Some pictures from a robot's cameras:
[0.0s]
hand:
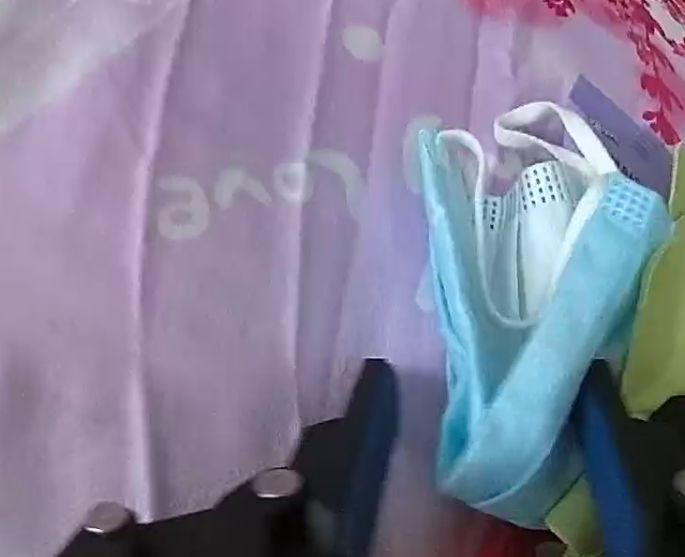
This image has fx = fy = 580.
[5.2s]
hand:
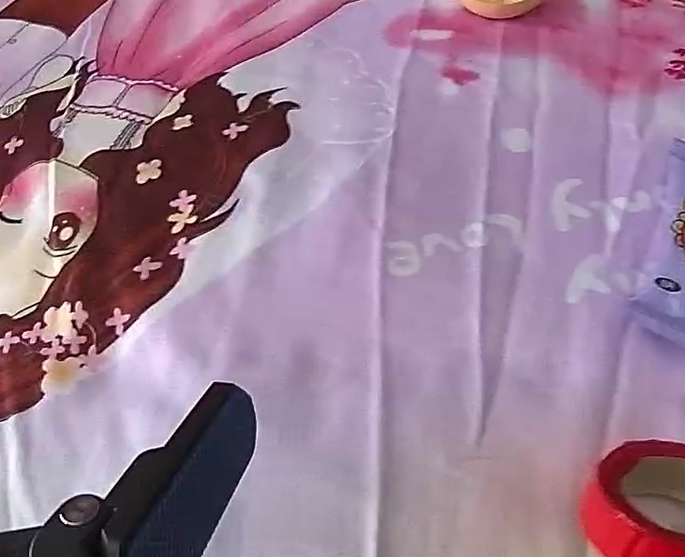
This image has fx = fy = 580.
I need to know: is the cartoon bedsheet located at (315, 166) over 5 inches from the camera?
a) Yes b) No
a)
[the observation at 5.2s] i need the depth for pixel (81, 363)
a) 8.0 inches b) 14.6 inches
a)
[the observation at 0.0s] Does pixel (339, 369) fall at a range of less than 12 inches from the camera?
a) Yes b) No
a)
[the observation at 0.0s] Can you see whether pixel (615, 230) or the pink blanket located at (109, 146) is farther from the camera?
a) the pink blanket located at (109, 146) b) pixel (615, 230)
a)
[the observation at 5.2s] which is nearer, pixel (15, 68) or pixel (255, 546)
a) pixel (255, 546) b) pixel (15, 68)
a)
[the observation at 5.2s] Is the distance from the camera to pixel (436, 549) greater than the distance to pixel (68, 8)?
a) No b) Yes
a)
